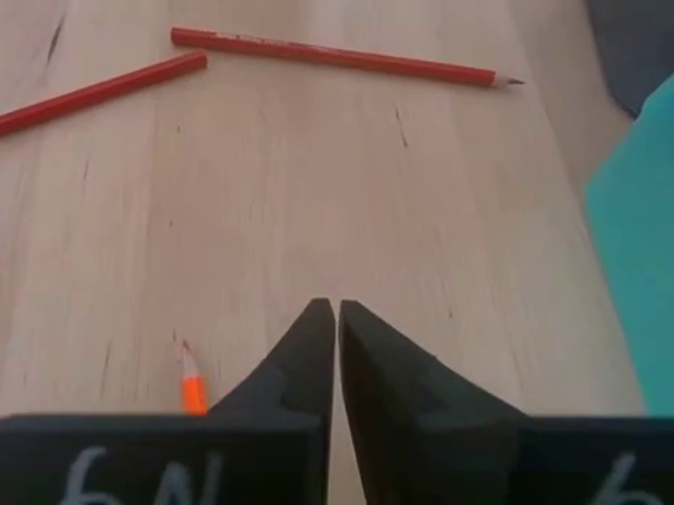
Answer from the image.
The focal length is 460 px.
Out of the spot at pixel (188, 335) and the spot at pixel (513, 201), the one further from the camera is the spot at pixel (513, 201).
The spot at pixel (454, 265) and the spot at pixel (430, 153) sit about 0.06 m from each other.
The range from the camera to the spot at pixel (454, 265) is 0.19 m.
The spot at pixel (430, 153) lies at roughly 0.21 m from the camera.
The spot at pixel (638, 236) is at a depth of 0.18 m.
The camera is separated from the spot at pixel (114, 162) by 0.19 m.
